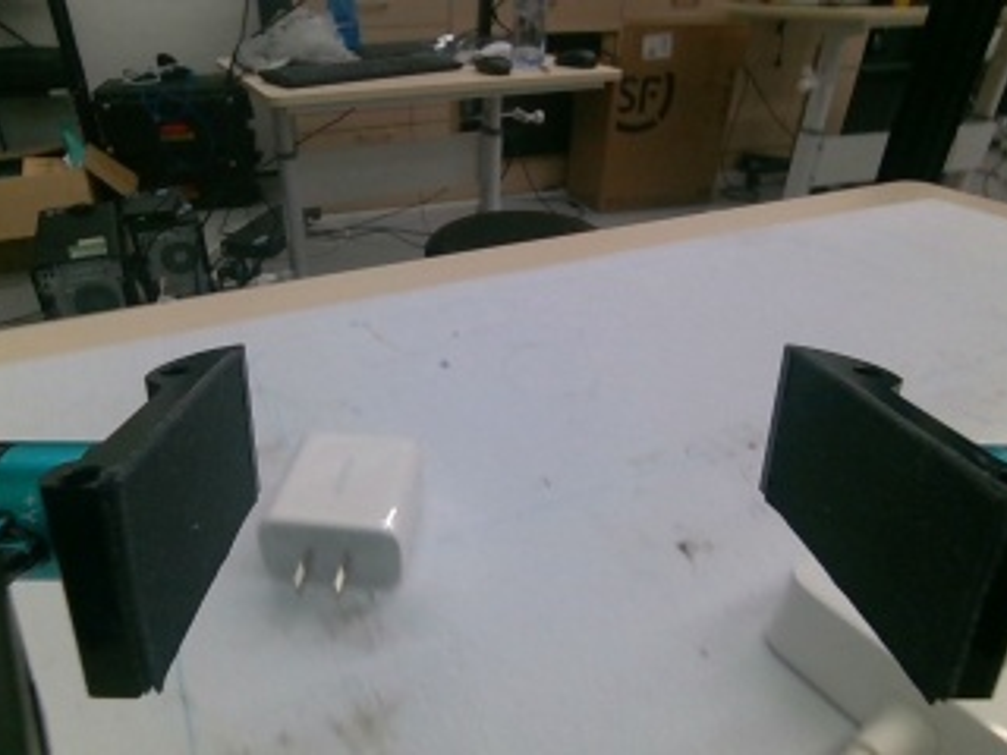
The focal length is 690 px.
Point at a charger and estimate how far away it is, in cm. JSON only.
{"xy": [335, 526], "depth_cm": 21.3}
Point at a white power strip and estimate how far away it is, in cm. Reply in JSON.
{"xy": [822, 640], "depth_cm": 18.9}
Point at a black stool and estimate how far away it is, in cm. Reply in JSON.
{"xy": [501, 228], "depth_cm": 120.7}
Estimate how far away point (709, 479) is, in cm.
27.7
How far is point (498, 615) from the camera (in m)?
0.220
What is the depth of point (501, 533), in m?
0.250
